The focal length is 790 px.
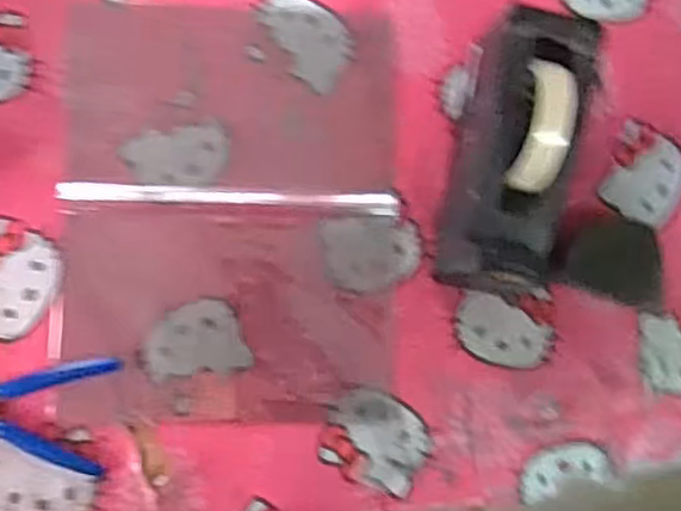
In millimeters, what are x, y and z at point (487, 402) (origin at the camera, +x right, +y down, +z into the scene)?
(116, 116, 629)

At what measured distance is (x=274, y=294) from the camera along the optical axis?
60.7 centimetres

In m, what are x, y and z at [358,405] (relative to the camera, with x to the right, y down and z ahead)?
(0.014, 0.116, 0.619)

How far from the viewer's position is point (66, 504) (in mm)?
580

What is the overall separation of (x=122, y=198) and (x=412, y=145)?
0.756 feet

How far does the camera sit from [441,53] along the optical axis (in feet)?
2.09

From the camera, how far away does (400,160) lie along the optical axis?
627 mm

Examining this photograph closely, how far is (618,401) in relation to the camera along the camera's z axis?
64.4cm

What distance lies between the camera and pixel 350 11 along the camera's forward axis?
0.62 meters

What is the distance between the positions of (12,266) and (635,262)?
487 mm

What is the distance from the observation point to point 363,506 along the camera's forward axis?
24.01 inches

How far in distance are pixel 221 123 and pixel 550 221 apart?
0.26 m

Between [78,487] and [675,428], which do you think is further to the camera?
[675,428]

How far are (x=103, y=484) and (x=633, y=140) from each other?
500 mm

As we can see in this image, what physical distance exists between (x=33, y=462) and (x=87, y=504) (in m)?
0.05

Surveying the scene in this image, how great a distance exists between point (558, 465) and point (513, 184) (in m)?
0.24

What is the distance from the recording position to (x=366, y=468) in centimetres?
61.4

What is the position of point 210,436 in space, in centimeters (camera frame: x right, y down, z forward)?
(-9.8, 13.6, 59.9)

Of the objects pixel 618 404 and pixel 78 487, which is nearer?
pixel 78 487

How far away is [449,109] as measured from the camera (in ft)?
2.09

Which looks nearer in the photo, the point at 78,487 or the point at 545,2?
the point at 78,487
